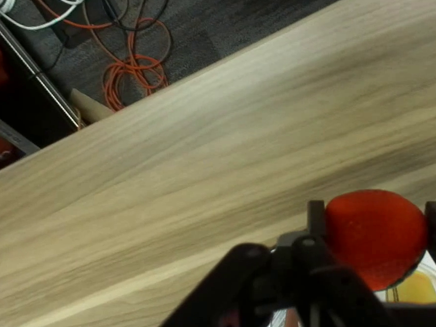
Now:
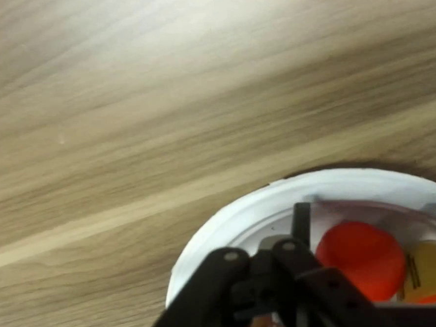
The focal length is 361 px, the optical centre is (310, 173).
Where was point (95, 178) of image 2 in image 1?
[166, 240]
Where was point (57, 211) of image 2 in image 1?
[138, 264]
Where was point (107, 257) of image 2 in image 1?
[174, 294]
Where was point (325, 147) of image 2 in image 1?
hidden
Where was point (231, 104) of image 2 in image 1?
[261, 186]
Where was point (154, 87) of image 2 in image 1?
[208, 178]
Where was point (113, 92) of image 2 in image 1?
[180, 183]
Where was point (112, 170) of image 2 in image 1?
[178, 234]
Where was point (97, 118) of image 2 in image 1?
[168, 200]
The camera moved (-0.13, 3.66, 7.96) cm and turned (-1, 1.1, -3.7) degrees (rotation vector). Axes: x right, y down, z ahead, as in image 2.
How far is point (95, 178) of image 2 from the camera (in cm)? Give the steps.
In image 1: (166, 240)
Lens distortion: small
With the camera's turn undone = (166, 240) rotated by (1, -1.1, 3.7) degrees = (154, 224)
Disparity in x = 154 - 95 = 59 px
Pixels from centre = 154 - 310 = -156 px
Depth = (focal length * move right - pixels from centre * move ahead) / disparity = (361 * (-0.13) - (-156) * 7.96) / 59 = (-46.93 - (-1241.76)) / 59 = 1194.83 / 59 = 20.3 cm
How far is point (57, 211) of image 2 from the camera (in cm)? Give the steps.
In image 1: (138, 264)
Lens distortion: small
With the camera's turn undone = (138, 264) rotated by (1, -1.1, 3.7) degrees = (125, 247)
Disparity in x = 125 - 57 = 68 px
Pixels from centre = 125 - 310 = -185 px
Depth = (focal length * move right - pixels from centre * move ahead) / disparity = (361 * (-0.13) - (-185) * 7.96) / 68 = (-46.93 - (-1472.6)) / 68 = 1425.67 / 68 = 21.0 cm
